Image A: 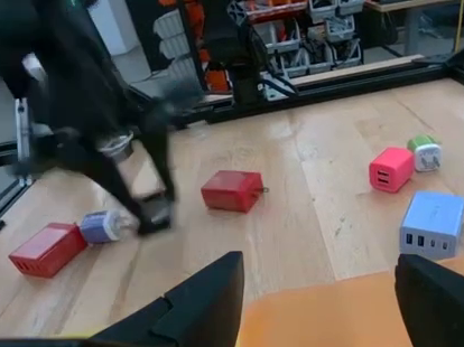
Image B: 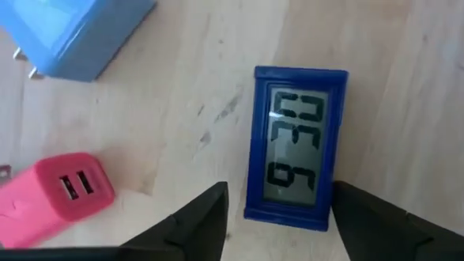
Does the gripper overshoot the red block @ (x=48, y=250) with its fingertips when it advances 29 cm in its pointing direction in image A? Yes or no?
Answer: yes
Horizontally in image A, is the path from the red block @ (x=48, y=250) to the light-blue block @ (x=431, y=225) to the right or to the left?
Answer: right
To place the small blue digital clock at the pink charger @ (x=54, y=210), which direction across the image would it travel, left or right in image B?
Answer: left
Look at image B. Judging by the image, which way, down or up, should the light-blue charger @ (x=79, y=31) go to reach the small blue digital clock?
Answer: down
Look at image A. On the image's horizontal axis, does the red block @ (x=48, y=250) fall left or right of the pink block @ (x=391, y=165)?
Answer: left
